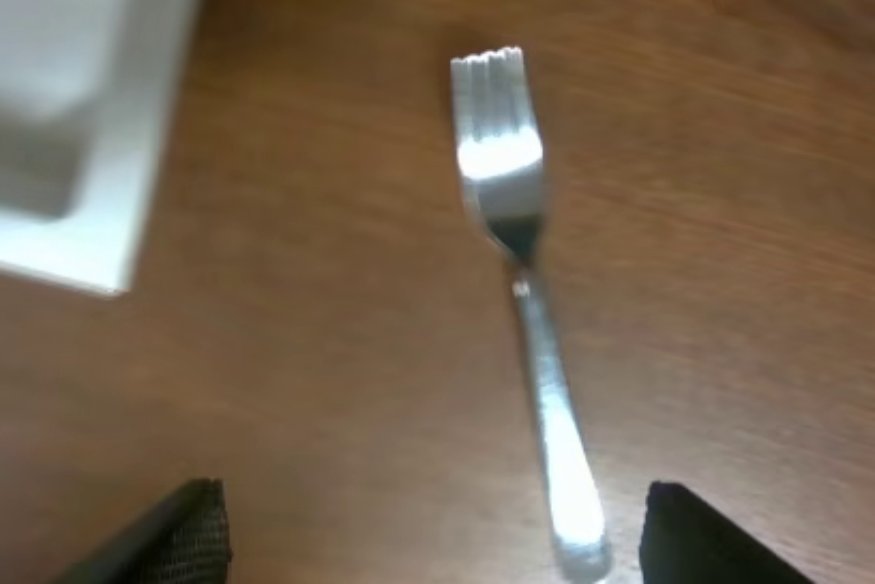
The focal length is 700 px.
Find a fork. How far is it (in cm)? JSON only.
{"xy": [492, 104], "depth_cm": 24.2}
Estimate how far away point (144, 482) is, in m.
0.245
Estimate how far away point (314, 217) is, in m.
0.243
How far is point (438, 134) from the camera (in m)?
0.244
